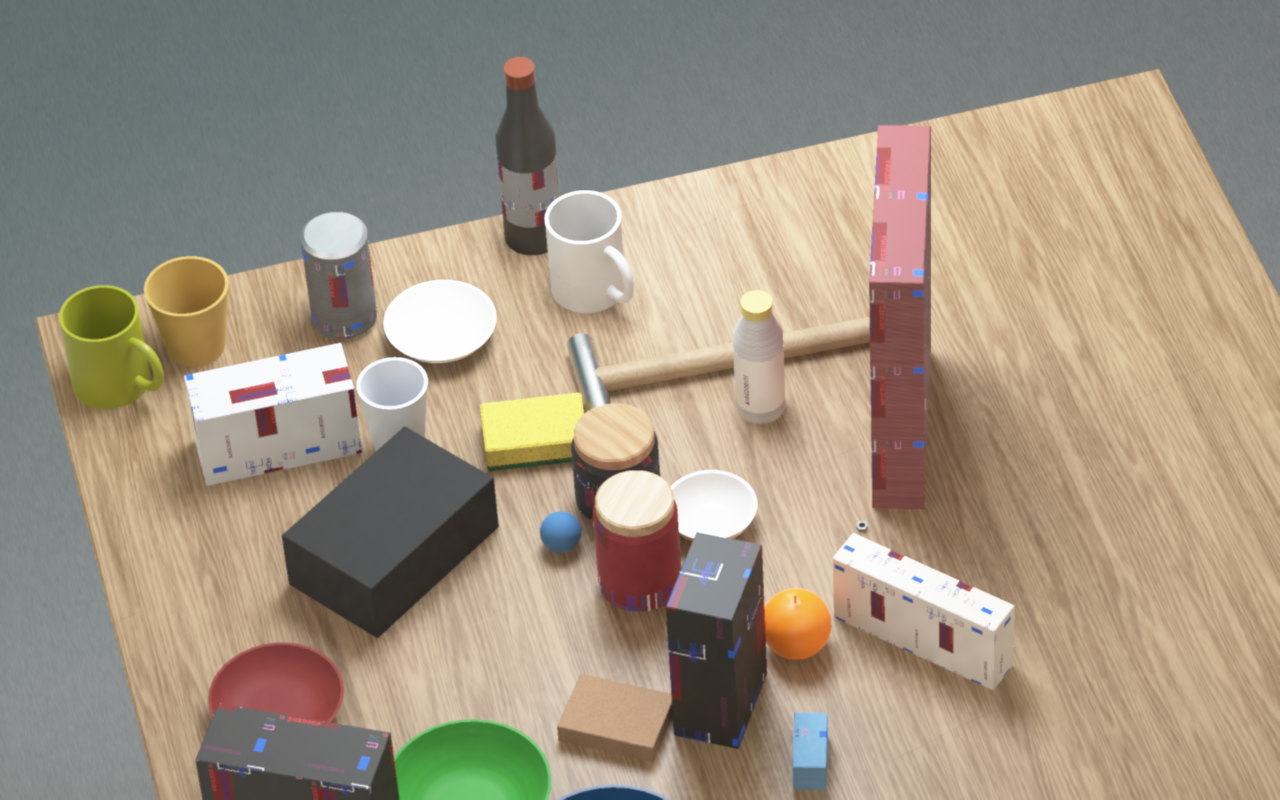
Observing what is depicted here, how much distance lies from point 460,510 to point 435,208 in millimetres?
1582

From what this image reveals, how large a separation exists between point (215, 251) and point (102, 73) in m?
0.385

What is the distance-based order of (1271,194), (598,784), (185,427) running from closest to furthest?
(598,784) < (185,427) < (1271,194)

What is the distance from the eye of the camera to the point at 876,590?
4.243m

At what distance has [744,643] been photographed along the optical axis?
414.3 centimetres

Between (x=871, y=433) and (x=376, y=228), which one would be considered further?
(x=376, y=228)

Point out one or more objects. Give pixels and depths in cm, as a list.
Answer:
- box (390,531): 431.5 cm
- cup (393,398): 447.2 cm

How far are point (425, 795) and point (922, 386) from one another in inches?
23.57

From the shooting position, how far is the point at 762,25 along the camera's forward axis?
608.8cm

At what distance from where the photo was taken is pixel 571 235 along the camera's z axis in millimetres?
4621

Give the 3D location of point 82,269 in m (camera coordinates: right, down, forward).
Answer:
(-0.708, -0.166, 5.827)

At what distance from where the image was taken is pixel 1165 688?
4233 millimetres

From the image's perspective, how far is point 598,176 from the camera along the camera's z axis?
590.2 centimetres

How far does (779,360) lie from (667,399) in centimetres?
13.8

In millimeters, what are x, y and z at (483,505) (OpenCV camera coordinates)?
(-149, 100, 4365)

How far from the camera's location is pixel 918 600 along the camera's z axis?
421.5 centimetres

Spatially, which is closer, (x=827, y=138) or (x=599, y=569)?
(x=599, y=569)

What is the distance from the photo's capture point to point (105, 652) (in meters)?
5.382
